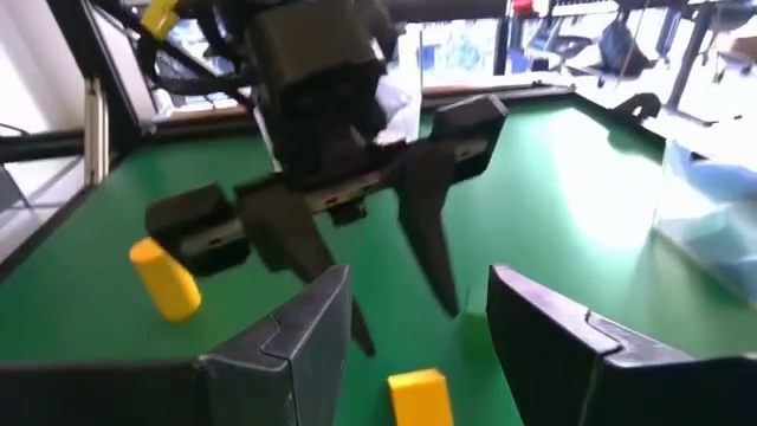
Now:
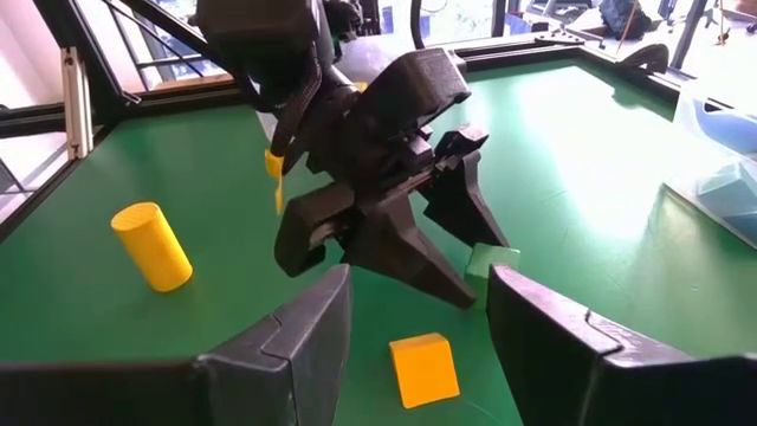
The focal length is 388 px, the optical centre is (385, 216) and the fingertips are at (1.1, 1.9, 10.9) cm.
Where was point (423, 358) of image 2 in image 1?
[421, 393]
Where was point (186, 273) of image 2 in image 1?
[194, 304]
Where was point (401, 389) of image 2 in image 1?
[398, 423]
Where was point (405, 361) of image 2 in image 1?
[402, 396]
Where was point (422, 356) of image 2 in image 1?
[420, 391]
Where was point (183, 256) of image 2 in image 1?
[194, 287]
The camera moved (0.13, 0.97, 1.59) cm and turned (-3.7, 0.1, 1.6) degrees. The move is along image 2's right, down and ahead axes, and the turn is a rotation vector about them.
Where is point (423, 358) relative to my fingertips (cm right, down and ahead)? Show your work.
Same point in image 1: (421, 393)
Lens distortion: small
Without the rotation = (421, 393) rotated by (3.7, -0.1, -1.6) degrees = (424, 363)
Disparity in y = 363 - 358 = 5 px, too small to triangulate
Estimated depth ≈ 20.3 cm
Right of the camera = (x - centre x) · depth / focal length = (423 - 385) · 20.3 / 388 = 2.0 cm
Down from the camera = (y - centre y) · depth / focal length = (358 - 216) · 20.3 / 388 = 7.4 cm
From the fingertips = (right, down, depth) - fingertips = (2.0, 7.4, 20.3) - (1.1, 1.9, 10.9) = (0.9, 5.5, 9.4) cm
Between the fingers? no
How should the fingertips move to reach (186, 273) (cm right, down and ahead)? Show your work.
Same point in image 1: (194, 304)
Lens distortion: small
Without the rotation = (194, 304) rotated by (3.7, -0.1, -1.6) degrees = (198, 283)
Disparity in x = 198 - 186 = 12 px
Pixels from centre = 198 - 385 = -187 px
Depth = (focal length · move right - pixels from centre · move ahead) / disparity = (388 · 0.13 - (-187) · 1.59) / 12 = (50.44 - (-297.33)) / 12 = 347.77 / 12 = 29.0 cm
Right of the camera ≈ -15.1 cm
Down from the camera ≈ 4.3 cm
From the fingertips = (right, down, depth) - fingertips = (-15.1, 4.3, 29.0) - (1.1, 1.9, 10.9) = (-16.2, 2.4, 18.1) cm
Between the fingers? no
